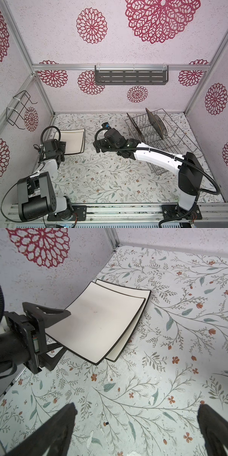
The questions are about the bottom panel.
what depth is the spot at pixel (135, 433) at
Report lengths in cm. 25.5 centimeters
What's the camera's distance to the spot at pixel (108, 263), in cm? 51.5 centimeters
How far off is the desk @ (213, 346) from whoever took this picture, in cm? 24.6 centimeters
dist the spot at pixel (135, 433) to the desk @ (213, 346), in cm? 23.8 centimeters
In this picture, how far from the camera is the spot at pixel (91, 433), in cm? 29.4 centimeters
